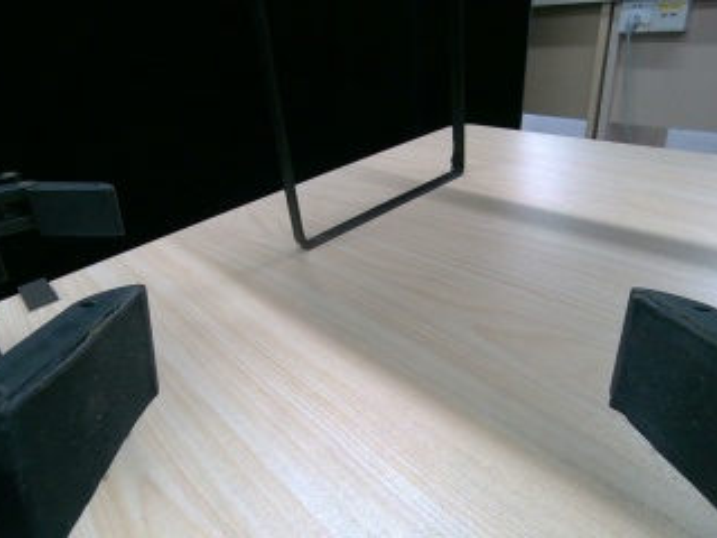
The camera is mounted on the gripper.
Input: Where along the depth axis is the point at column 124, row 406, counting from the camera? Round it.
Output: approximately 8cm
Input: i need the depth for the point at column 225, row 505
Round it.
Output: approximately 19cm
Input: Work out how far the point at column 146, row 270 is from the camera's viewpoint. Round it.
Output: approximately 37cm
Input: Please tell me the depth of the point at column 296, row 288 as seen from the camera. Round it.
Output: approximately 33cm
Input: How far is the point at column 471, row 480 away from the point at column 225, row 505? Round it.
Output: approximately 10cm
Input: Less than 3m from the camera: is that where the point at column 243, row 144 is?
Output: yes
